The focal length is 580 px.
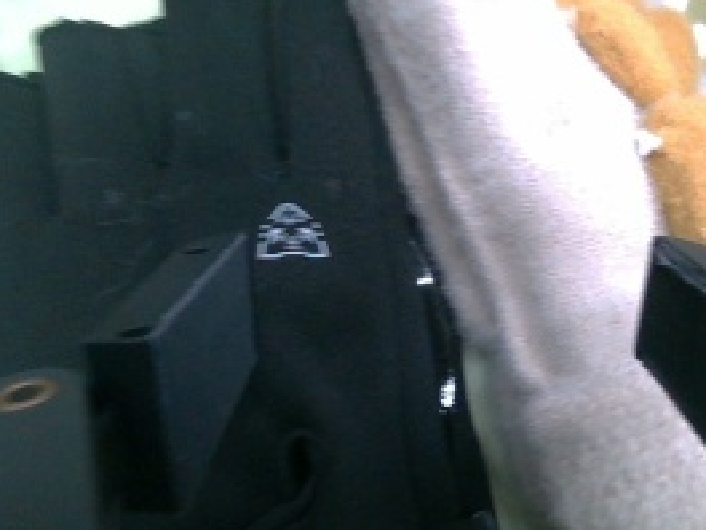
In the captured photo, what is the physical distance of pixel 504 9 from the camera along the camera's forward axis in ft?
0.431

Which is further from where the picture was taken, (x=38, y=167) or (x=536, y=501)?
(x=38, y=167)

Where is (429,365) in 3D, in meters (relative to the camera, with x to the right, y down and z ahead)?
(0.017, 0.023, 0.130)

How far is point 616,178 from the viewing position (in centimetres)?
11.9

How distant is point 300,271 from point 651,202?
7.6cm

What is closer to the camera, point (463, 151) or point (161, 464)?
point (161, 464)

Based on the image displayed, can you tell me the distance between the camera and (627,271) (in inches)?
4.49

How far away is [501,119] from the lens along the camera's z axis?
12.4cm

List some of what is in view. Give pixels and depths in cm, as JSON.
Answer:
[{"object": "black glove", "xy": [287, 298], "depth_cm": 12.5}]

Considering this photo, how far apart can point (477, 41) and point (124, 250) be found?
0.292ft

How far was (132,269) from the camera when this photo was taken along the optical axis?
127 millimetres

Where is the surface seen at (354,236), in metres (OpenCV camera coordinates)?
(0.001, -0.006, 0.131)

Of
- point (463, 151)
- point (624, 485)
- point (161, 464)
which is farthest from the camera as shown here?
point (463, 151)

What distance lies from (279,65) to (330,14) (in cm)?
1.8

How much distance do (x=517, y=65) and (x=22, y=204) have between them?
0.372 feet

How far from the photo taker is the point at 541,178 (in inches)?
4.72

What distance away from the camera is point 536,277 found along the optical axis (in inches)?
4.72

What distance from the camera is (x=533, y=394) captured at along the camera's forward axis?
118mm
